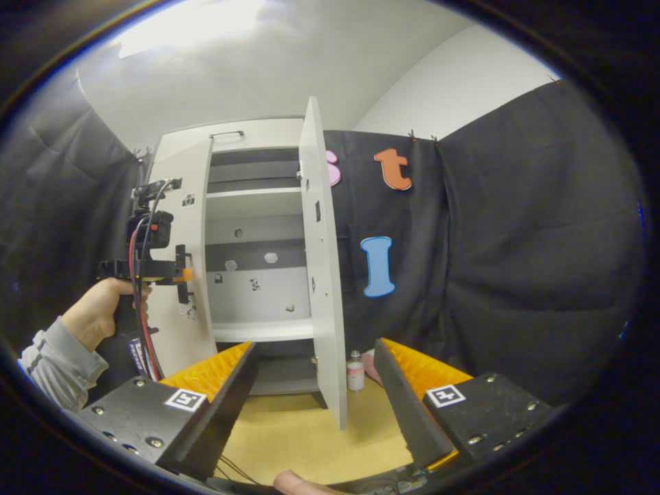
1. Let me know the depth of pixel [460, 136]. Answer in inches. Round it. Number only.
33
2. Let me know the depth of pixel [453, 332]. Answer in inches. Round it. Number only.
35
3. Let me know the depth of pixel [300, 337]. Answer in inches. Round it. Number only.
20
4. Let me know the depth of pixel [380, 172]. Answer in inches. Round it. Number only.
38
